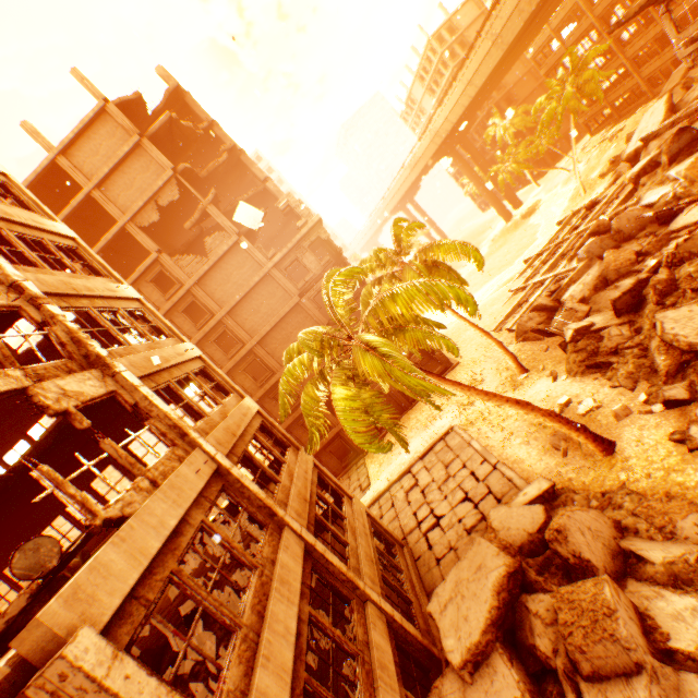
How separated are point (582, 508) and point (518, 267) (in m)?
38.7

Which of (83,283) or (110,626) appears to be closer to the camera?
(110,626)

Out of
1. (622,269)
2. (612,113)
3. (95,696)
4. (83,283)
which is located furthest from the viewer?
(612,113)

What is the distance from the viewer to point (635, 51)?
40375 mm

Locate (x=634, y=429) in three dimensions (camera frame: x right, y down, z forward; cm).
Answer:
(908, 255, 1112)

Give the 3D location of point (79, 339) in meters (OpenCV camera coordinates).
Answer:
(-6.31, -0.22, 8.16)

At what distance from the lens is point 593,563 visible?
7.86 m

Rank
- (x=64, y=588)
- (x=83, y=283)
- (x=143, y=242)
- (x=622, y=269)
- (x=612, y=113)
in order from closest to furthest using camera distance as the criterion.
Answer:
(x=64, y=588)
(x=83, y=283)
(x=622, y=269)
(x=143, y=242)
(x=612, y=113)

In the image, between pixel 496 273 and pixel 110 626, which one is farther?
pixel 496 273

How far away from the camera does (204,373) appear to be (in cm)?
1336

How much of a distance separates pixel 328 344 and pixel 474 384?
552 inches

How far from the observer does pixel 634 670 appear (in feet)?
18.4

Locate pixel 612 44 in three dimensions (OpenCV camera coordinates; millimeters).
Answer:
(31225, -36138, 41375)

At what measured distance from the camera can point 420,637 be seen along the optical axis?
9.71 meters

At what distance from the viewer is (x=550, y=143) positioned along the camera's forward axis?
4669cm

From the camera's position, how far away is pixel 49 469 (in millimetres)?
5359

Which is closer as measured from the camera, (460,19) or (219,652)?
(219,652)

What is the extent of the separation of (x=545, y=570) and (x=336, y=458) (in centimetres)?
2031

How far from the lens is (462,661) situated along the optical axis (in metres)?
7.86

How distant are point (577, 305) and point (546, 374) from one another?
4.32 metres

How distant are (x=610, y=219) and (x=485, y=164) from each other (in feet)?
147

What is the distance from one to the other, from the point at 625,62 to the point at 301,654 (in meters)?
63.2

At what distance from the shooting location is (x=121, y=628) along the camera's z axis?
4484mm
